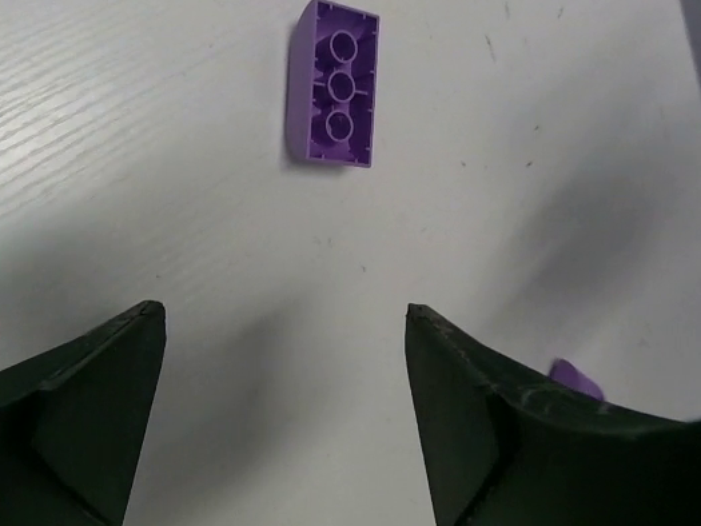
The longest measurement of the purple lego at x=333, y=43 is around 61 mm.
A grasp on the purple lego at x=333, y=43 requires a jaw opening of about 35 mm.
The distance from the camera to the purple lego at x=333, y=43 is 215 mm.
